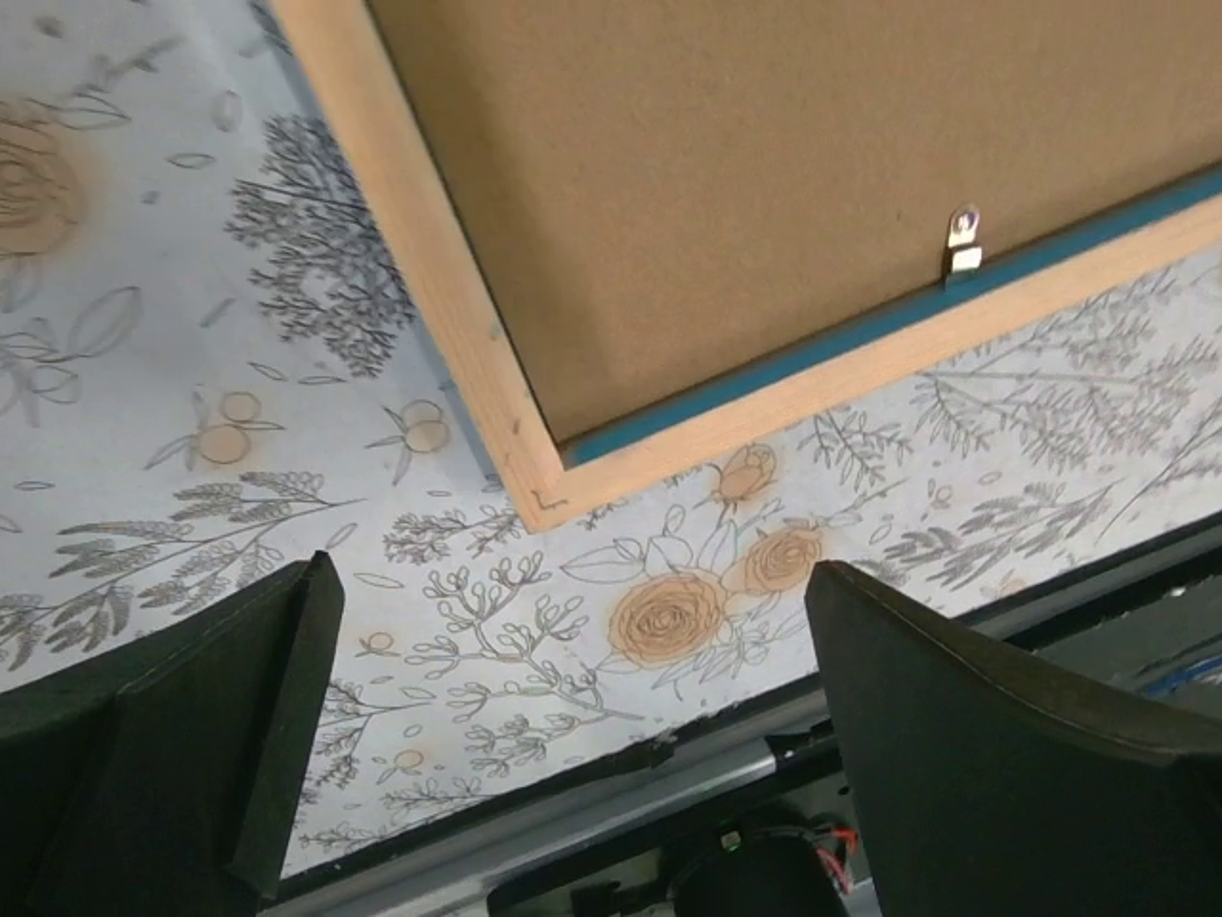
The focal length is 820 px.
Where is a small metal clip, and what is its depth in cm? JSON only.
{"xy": [961, 258], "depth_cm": 20.3}
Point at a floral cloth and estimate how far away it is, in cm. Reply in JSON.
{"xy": [113, 402], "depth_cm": 18.2}
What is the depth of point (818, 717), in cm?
31.8
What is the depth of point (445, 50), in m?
0.15
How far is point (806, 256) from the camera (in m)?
0.20
